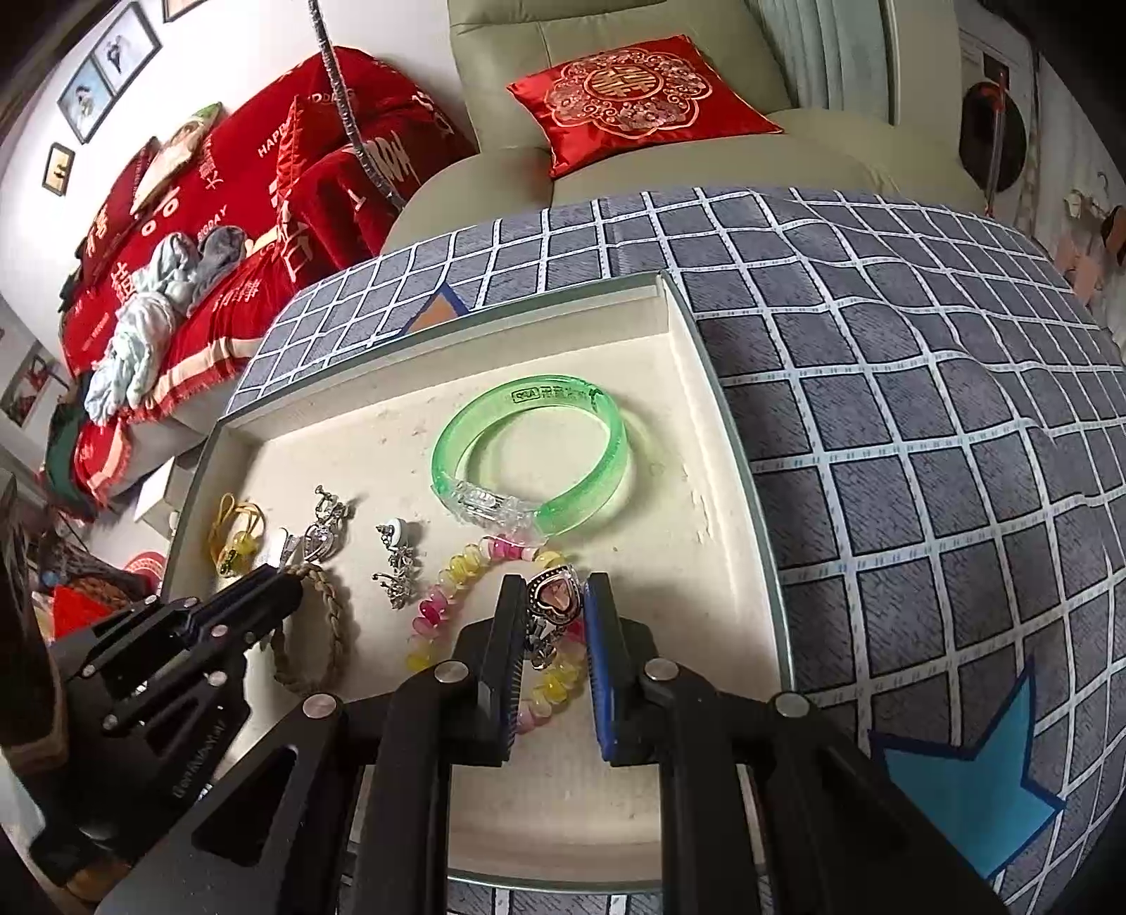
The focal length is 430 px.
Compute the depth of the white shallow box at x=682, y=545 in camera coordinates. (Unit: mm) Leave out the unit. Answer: 141
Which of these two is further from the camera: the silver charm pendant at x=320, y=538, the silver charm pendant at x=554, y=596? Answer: silver charm pendant at x=320, y=538
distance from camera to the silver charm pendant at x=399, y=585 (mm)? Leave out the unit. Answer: 158
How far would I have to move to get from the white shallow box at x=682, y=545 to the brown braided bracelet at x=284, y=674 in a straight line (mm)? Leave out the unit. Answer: 176
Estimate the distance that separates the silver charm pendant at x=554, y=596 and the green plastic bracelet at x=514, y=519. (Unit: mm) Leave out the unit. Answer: 28
